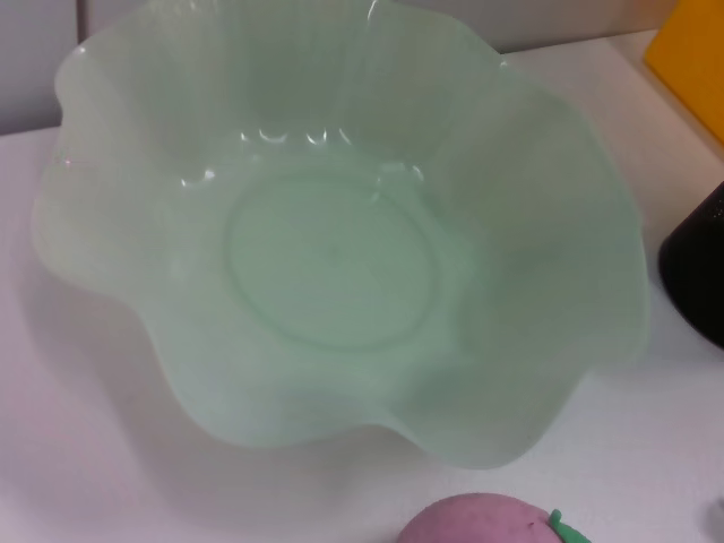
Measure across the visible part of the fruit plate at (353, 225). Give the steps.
Physical size ≈ 20.7 cm
Opposite edges: (37, 196), (643, 254)
Size in the image = √((643 − 37)² + (254 − 196)²) = 609 px
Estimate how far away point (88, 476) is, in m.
0.214
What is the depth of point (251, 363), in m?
0.251
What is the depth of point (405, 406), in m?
0.256
